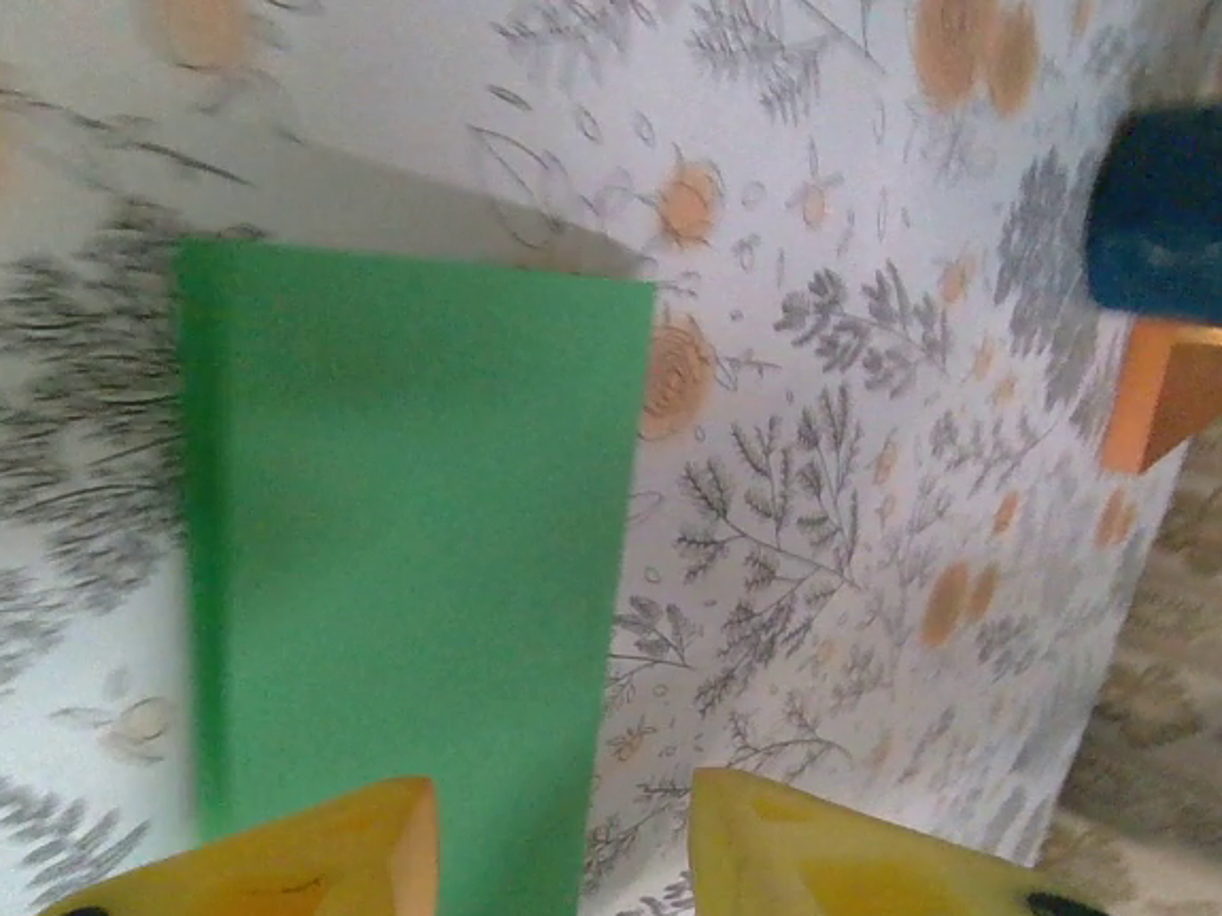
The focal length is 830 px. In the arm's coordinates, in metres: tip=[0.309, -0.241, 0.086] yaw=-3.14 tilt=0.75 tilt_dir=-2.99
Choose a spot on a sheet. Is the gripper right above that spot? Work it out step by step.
Sheet: at (404, 596)
Spot straight below the gripper: (320, 637)
Offset right in the image ≈ 0.016 m
Offset up in the image ≈ 0.002 m
Image right, in the arm's axes = (cos(yaw), sin(yaw)) = (cos(-3.14), sin(-3.14)) = (-1.000, -0.002)
Image up, in the arm's axes = (-sin(yaw), cos(yaw)) = (0.002, -1.000)
Move = offset right × image right + offset up × image up = 0.016 × (-1.000, -0.002) + 0.002 × (0.002, -1.000) = (-0.016, -0.002) m
Target = tip + move = (0.309, -0.241) + (-0.016, -0.002) = (0.293, -0.243) m
Distance to move = √((-0.016)² + (-0.002)²) = 0.016 m
Lined up (within 0.02 m)? 0.016 < 0.02, so yes
